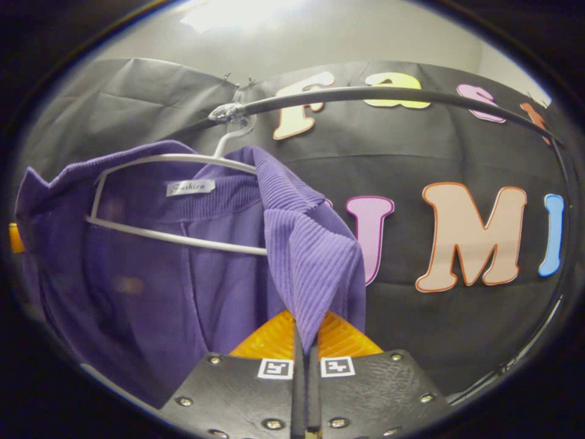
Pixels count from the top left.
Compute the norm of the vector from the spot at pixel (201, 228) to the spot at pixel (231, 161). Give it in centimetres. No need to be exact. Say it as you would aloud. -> eight centimetres
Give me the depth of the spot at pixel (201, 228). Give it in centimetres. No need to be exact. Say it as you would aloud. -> eighteen centimetres
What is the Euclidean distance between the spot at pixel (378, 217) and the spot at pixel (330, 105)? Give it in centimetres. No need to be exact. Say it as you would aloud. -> forty-seven centimetres
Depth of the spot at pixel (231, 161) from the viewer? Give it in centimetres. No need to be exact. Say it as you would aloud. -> nineteen centimetres
